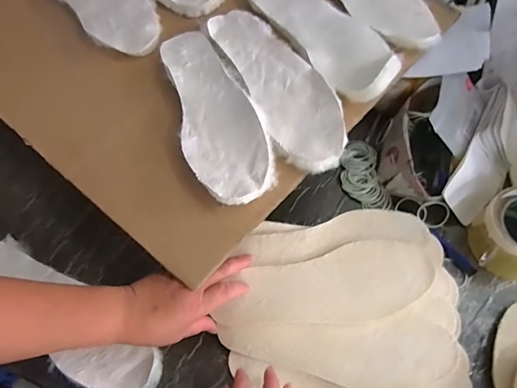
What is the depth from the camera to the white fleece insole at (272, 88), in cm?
49.2
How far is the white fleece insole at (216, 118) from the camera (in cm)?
48.4
